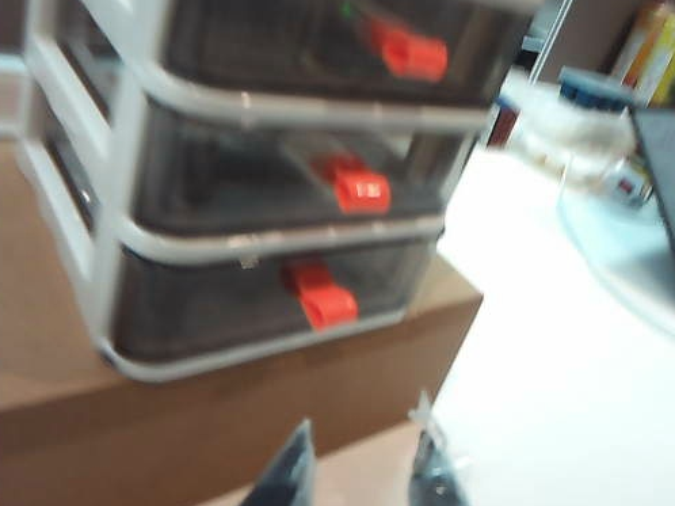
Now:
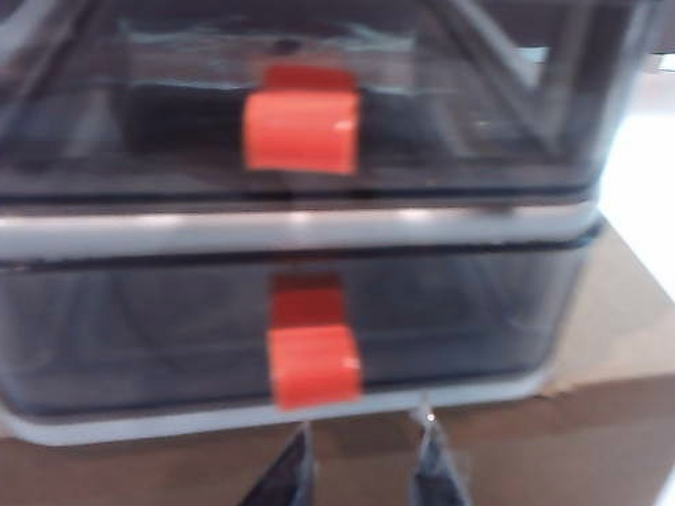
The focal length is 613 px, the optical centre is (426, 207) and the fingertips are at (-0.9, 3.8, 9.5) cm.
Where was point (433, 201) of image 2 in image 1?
[386, 220]
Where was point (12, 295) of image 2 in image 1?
[161, 284]
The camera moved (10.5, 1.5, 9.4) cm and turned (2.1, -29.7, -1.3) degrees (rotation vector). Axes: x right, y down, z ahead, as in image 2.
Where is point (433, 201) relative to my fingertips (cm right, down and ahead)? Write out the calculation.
In image 1: (386, 220)
Lens distortion: small
Corrected for the turn = (386, 220) rotated by (-2.1, 29.7, 1.3) degrees = (724, 249)
Shift in x = 724 - 433 = 291 px
Pixels from centre = 724 - 426 = 298 px
Depth = (focal length * move right - pixels from centre * move ahead) / shift = (613 * 10.5 - 298 * 9.4) / 291 = (6436.5 - 2801.2) / 291 = 3635.3 / 291 = 12.5 cm
Right of the camera = (x - centre x) * depth / focal length = (433 - 426) * 12.5 / 613 = 0.1 cm
Down from the camera = (y - centre y) * depth / focal length = (201 - 207) * 12.5 / 613 = -0.1 cm
Offset = (right, down, depth) - fingertips = (0.1, -0.1, 12.5) - (-0.9, 3.8, 9.5) = (1.0, -3.9, 3.0) cm
Between the fingers? no
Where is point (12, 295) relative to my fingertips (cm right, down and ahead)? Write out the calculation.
In image 1: (161, 284)
Lens distortion: small
Corrected for the turn = (161, 284) rotated by (-2.1, 29.7, 1.3) degrees = (492, 298)
Shift in x = 492 - 12 = 480 px
Pixels from centre = 492 - 426 = 66 px
Depth = (focal length * move right - pixels from centre * move ahead) / shift = (613 * 10.5 - 66 * 9.4) / 480 = (6436.5 - 620.4) / 480 = 5816.1 / 480 = 12.1 cm
Right of the camera = (x - centre x) * depth / focal length = (12 - 426) * 12.1 / 613 = -8.2 cm
Down from the camera = (y - centre y) * depth / focal length = (295 - 207) * 12.1 / 613 = 1.7 cm
Offset = (right, down, depth) - fingertips = (-8.2, 1.7, 12.1) - (-0.9, 3.8, 9.5) = (-7.3, -2.1, 2.6) cm
Between the fingers? no
